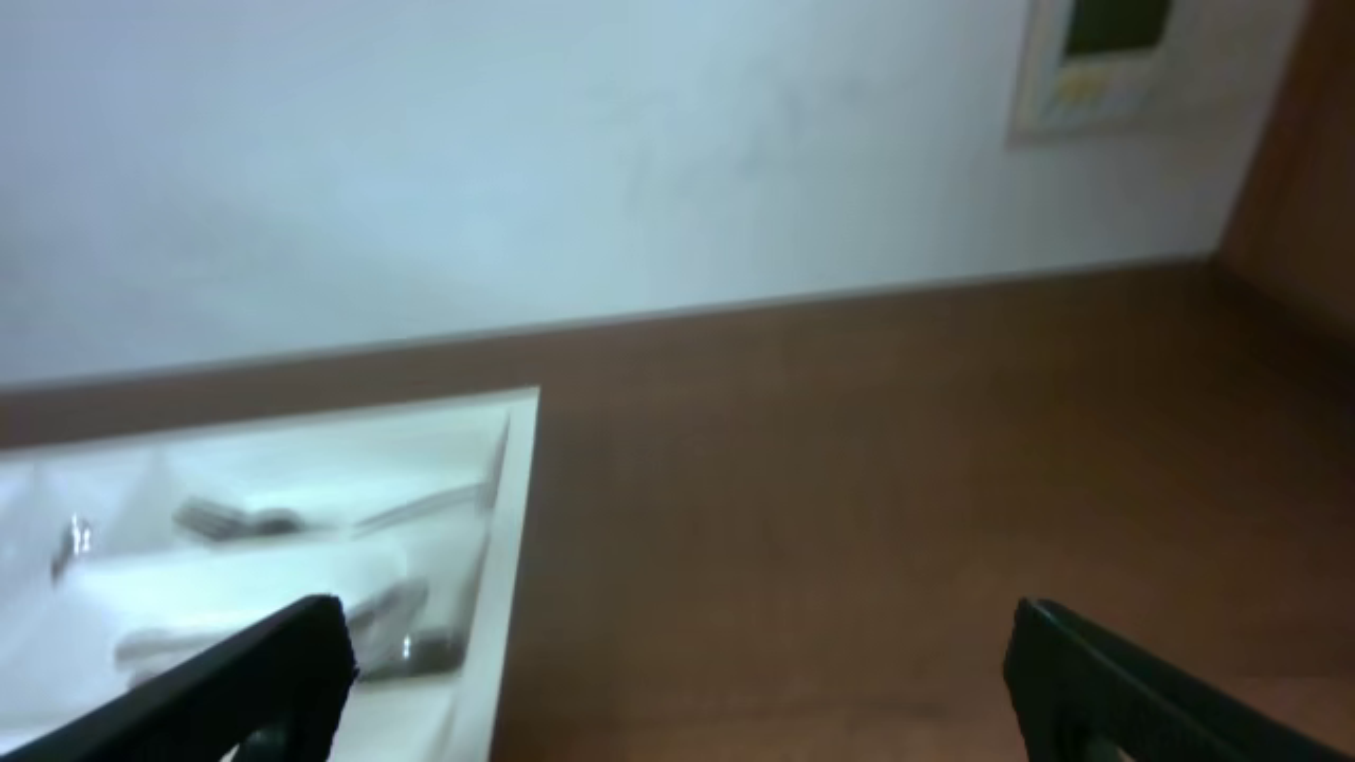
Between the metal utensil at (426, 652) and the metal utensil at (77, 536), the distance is 27.6 centimeters.
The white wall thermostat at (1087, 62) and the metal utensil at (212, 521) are 74.5 centimeters apart.
